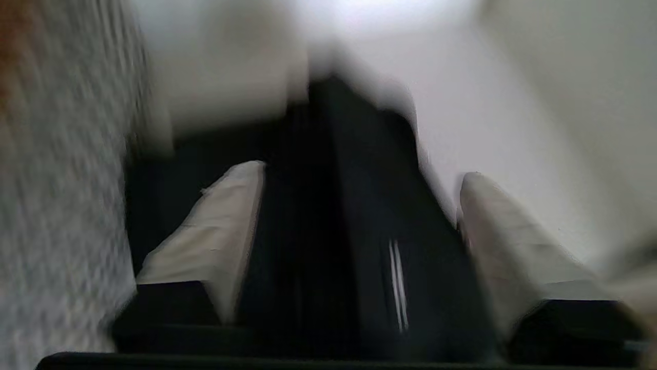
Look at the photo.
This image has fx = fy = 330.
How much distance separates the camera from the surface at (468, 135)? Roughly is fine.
50 centimeters
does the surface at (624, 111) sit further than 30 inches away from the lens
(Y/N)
N
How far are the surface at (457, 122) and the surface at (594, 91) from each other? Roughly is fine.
20 centimeters
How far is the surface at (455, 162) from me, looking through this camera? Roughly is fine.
47 centimeters
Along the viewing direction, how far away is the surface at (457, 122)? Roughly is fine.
51 centimeters
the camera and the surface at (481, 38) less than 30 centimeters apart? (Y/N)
N
